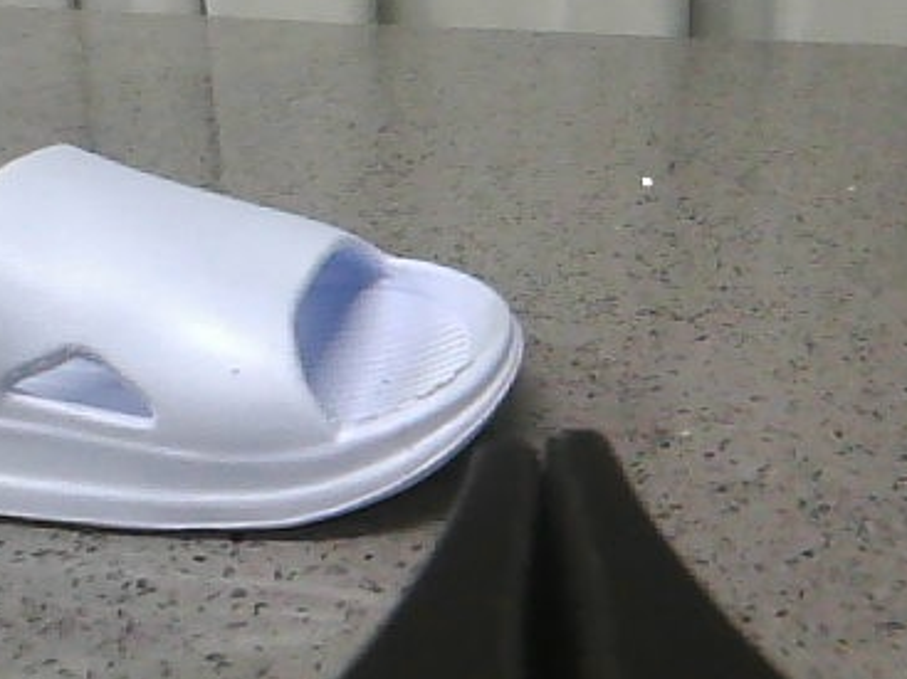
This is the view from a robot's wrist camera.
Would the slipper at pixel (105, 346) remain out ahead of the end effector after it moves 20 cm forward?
nope
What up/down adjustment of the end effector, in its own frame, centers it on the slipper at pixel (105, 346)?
down 4.5 cm
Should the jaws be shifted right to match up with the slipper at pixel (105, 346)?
nope
